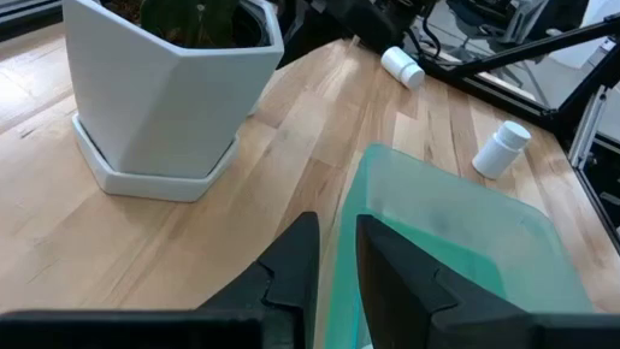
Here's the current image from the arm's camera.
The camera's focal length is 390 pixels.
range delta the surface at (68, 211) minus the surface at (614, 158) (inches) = -19
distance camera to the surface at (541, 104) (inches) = 31
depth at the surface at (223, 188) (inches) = 13
